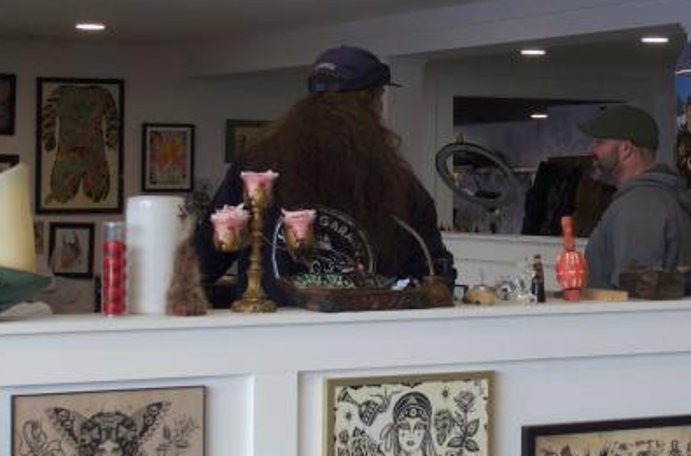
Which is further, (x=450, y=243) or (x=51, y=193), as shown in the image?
(x=51, y=193)

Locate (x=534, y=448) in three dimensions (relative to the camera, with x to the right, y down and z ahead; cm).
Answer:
(36, 42, 318)

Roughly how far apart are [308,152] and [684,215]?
151 cm

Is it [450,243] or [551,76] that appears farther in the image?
[551,76]

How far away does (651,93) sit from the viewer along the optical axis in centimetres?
1279

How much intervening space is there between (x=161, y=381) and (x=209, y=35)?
744cm

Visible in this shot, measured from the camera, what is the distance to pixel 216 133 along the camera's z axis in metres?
11.5

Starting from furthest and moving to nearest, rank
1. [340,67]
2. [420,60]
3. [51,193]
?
[51,193] → [420,60] → [340,67]

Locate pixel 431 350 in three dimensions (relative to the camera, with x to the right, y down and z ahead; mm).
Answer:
(160, 227, 3066)

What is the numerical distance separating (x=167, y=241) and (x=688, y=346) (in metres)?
1.10

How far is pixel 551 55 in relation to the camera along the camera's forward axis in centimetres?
1128

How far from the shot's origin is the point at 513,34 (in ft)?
25.2

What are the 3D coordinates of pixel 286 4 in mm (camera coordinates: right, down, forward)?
(-294, -1107, 8095)

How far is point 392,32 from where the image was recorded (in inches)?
342

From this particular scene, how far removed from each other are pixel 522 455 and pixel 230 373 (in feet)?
2.07

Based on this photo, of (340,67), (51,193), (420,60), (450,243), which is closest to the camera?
(340,67)

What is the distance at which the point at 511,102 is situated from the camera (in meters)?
12.0

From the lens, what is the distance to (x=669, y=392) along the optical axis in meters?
3.32

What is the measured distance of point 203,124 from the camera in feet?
37.6

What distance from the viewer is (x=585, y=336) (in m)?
3.21

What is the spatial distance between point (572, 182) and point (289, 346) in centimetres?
847

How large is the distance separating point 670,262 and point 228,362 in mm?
2004
